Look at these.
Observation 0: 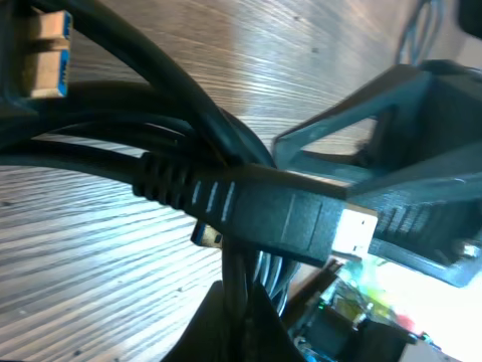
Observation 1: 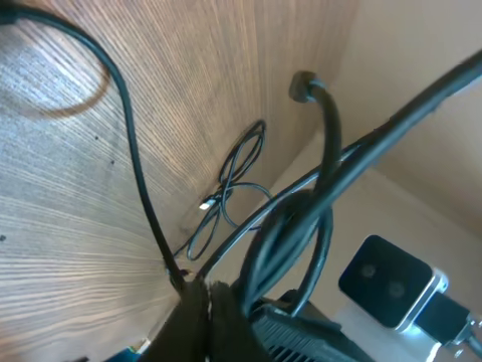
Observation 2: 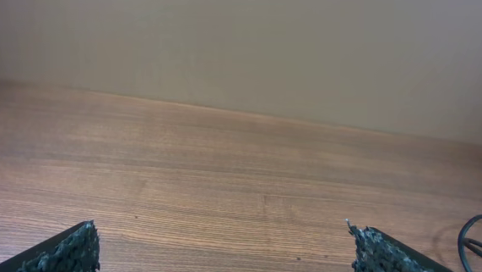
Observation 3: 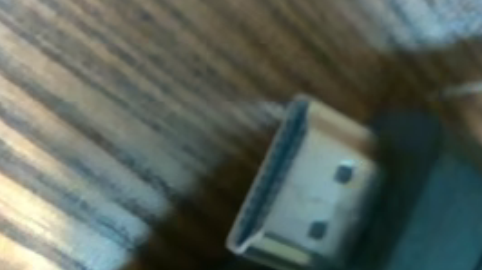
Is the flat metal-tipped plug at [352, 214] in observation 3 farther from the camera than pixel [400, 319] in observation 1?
no
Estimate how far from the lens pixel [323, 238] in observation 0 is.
roughly 0.086 meters
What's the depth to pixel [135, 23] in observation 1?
roughly 0.188 meters
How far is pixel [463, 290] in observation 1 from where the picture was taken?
roughly 0.863 meters
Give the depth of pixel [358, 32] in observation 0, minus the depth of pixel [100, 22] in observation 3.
0.213 meters
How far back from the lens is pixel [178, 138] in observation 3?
roughly 0.073 meters
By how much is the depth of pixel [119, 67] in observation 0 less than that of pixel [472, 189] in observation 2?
0.377 meters
